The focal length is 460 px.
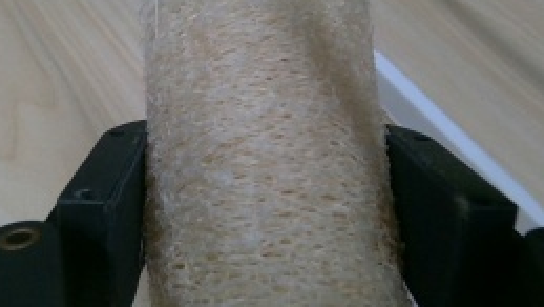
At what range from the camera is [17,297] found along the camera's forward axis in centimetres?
5.2

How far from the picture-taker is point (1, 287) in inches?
2.07

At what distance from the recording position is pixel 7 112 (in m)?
0.154

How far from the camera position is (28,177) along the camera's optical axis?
14.6 cm

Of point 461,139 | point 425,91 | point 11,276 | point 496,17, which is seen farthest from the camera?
point 496,17

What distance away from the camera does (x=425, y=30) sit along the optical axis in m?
0.197

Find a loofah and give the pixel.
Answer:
(261, 175)

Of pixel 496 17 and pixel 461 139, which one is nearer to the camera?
pixel 461 139

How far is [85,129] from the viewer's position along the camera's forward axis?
0.156 meters

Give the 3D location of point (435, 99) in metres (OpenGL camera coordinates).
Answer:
(0.062, 0.021, -0.183)

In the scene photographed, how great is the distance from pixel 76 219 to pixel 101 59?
11.9cm

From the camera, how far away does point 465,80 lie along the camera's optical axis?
0.189 m

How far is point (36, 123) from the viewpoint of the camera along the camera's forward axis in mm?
154

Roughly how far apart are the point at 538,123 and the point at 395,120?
0.057m

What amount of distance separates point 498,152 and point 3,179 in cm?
17.6

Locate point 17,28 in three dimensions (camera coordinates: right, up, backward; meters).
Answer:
(-0.101, 0.050, -0.168)

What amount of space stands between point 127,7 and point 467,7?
0.480 ft

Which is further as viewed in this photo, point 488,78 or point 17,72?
point 488,78
